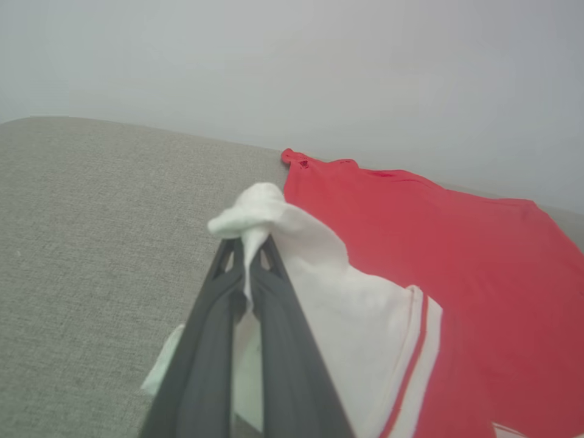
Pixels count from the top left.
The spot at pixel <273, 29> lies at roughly 18.6 inches from the camera.
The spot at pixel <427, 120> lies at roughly 22.3 inches from the camera.
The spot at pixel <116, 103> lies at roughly 21.7 inches from the camera.
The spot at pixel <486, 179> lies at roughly 25.4 inches from the camera.
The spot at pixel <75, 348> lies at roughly 6.2 inches from the camera.
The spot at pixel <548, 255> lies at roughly 13.3 inches from the camera.
